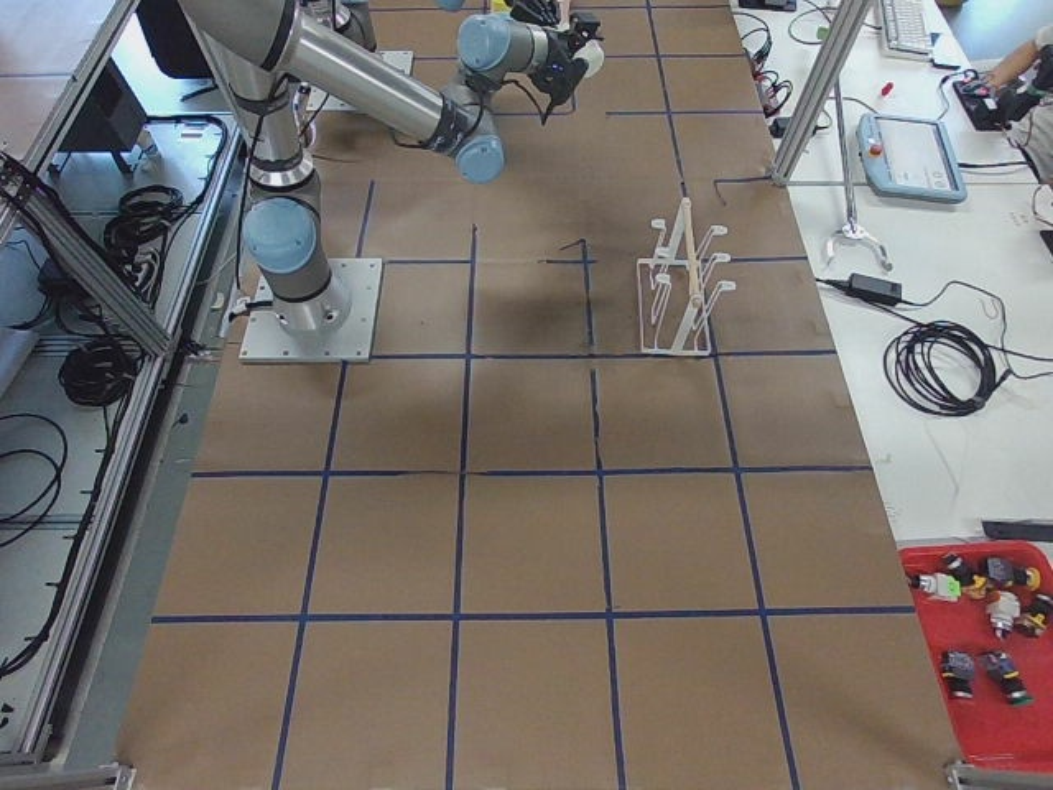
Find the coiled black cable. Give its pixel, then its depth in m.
(938, 367), 1.230 m
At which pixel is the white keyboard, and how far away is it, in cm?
(922, 33), 177.0 cm
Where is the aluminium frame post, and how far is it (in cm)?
(843, 32), 110.1 cm
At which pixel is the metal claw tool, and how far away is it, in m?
(851, 231), 1.408 m
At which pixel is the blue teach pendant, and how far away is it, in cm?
(904, 157), 151.8 cm
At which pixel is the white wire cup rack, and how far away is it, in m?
(675, 302), 1.229 m
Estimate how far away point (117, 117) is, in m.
2.208
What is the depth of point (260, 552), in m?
0.997
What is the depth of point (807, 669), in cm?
90.2
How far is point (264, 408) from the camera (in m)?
1.125
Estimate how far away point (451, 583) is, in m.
0.970
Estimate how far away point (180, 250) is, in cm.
218.0
